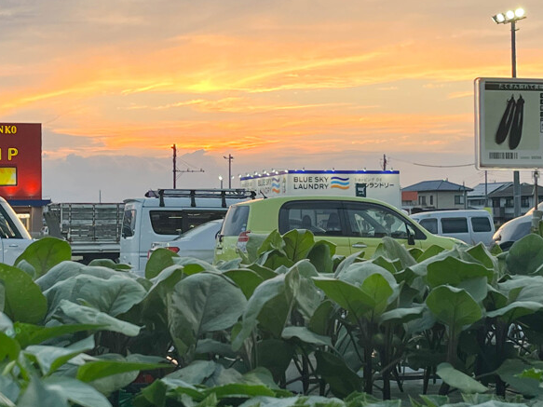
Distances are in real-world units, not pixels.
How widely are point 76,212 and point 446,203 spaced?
46.4 m

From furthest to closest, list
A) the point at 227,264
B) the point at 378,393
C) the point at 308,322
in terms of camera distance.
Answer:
1. the point at 227,264
2. the point at 378,393
3. the point at 308,322

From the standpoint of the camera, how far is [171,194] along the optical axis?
22.1 metres

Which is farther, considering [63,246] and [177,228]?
[177,228]

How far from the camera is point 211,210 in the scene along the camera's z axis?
22.5m

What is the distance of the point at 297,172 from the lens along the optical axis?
2795 cm

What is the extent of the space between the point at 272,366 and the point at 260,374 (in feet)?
0.31

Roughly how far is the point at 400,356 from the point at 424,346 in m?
0.10

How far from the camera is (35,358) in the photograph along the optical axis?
2.88 feet

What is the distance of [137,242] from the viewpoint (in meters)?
19.1

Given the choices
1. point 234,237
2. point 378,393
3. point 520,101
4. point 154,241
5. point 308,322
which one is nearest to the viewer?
point 308,322

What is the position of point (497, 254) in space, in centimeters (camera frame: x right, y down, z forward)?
(55, 12, 216)

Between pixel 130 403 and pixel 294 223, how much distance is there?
11965mm

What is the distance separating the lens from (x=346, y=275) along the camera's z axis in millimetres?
1401

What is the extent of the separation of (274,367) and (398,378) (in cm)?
30

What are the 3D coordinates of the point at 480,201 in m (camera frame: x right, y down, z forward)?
(17.40, -0.16, 73.56)

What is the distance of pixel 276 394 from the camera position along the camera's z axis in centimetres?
111

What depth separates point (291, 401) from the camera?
991 mm

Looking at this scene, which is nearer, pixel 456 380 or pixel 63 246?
pixel 456 380

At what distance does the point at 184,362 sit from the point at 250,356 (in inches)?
3.9

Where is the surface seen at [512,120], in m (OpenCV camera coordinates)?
(2.05, -0.70, 7.46)

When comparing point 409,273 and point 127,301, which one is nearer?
point 127,301

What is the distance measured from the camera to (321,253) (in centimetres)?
190
